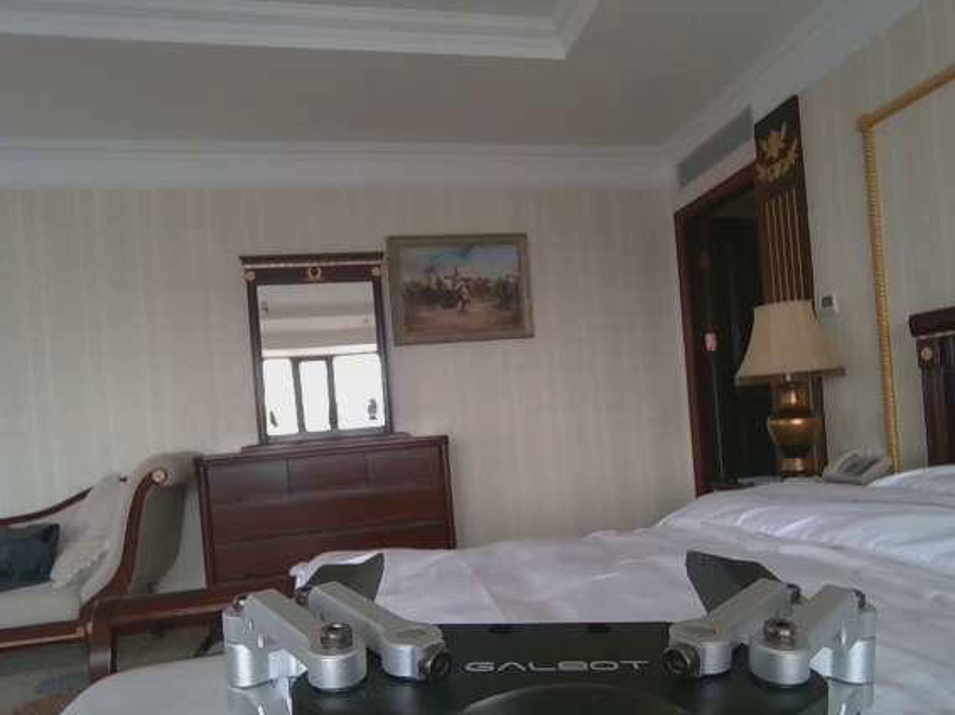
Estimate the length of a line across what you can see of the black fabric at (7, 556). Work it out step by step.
True span ~ 25.9 cm
Opposite edges: (5, 529), (11, 589)
Span in the image = sqrt((11 - 5)**2 + (589 - 529)**2) = 60 px
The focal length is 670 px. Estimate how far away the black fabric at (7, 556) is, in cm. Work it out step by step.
Depth = focal length * true span / span in the image = 670 * 25.9 / 60 = 289.2 cm
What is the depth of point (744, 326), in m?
3.96
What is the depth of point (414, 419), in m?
3.70
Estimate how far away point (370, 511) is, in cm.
315.6
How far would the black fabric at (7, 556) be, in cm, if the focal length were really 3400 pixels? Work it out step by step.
Depth = focal length * true span / span in the image = 3400 * 25.9 / 60 = 1467.7 cm
